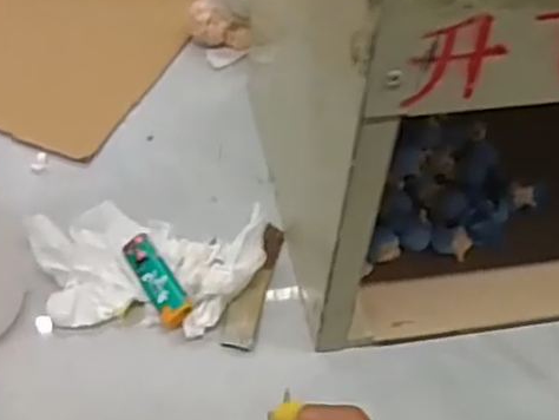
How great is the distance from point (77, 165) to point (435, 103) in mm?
352

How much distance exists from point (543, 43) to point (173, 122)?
37.7 centimetres

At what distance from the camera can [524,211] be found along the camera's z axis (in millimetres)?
612

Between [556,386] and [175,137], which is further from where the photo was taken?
[175,137]

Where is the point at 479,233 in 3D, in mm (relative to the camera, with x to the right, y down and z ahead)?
(148, 18, 594)

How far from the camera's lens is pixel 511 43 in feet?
1.225

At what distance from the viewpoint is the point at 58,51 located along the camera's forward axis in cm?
77.5

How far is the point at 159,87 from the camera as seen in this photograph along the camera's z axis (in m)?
0.710

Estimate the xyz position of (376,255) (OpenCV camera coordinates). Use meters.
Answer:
(0.069, 0.033, 0.566)

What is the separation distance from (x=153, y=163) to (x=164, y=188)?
3.3cm

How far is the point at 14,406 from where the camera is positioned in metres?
0.499

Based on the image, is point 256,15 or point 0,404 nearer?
point 0,404

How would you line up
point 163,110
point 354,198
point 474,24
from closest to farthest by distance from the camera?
point 474,24 < point 354,198 < point 163,110

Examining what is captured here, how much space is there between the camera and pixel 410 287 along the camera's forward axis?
574 millimetres

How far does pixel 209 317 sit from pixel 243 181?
0.140 m

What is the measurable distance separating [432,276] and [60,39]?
1.435 feet

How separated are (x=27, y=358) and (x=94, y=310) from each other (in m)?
0.055

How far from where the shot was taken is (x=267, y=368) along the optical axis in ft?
1.726

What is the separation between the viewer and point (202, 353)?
53.4 centimetres

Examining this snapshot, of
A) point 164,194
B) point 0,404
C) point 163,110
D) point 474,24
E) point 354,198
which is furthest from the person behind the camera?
point 163,110

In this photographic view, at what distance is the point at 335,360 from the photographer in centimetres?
53.0

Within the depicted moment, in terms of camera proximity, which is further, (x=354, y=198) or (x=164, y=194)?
(x=164, y=194)

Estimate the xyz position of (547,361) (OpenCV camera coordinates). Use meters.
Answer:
(0.183, 0.104, 0.539)
